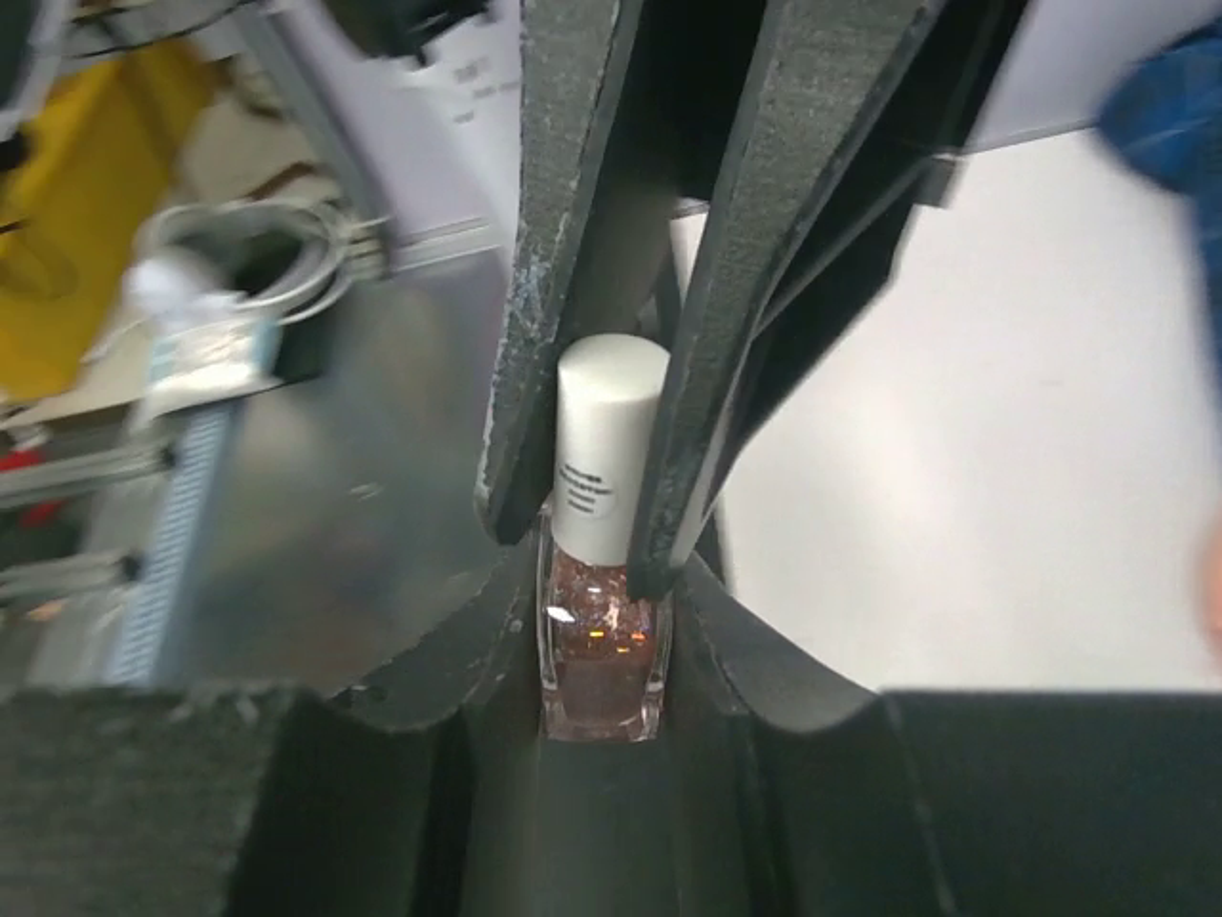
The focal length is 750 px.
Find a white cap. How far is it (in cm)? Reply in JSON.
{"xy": [613, 373], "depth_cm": 9.3}
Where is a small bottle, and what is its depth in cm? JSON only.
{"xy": [604, 640], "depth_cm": 10.8}
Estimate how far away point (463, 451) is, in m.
0.69
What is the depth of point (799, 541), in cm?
56.0
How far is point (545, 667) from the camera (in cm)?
11.1
